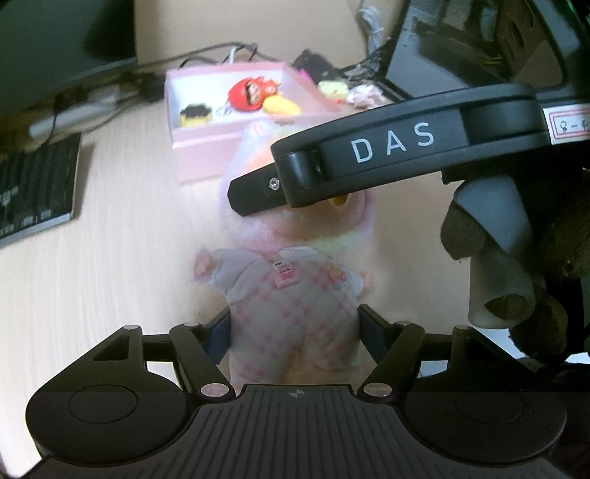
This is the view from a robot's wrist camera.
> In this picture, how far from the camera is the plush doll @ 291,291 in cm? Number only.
12.7
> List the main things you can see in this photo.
Plush doll, pink box, small toys, keyboard, dark screen, cables, black gripper
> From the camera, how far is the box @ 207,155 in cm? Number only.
25.9
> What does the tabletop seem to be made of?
It seems to be made of light-coloured wood or a wood-look laminate.
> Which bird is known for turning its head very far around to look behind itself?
The owl
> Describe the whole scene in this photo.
A black robot gripper reaches over a pale desk toward a fluffy plush doll in a pink checked outfit. Behind the doll is a pink box holding small colourful toys. A keyboard, part of a dark screen and some cables are also in view.
